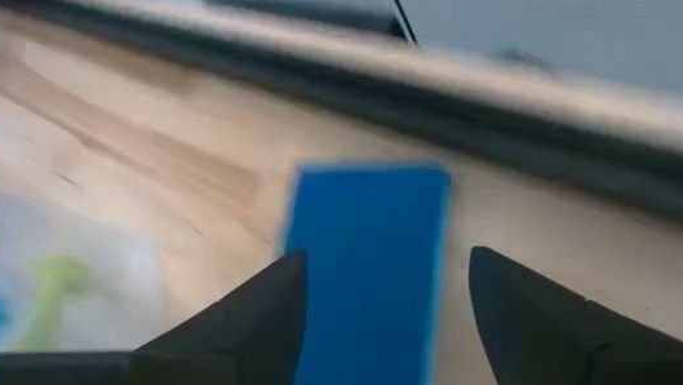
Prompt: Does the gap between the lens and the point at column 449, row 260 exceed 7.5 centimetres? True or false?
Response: True

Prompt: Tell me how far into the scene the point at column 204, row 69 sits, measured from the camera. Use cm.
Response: 24.3

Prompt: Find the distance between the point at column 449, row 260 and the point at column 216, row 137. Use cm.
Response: 13.9

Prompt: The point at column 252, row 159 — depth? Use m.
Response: 0.210

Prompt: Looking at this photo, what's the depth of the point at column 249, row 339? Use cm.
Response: 6.3

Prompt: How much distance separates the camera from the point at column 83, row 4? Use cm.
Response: 29.9

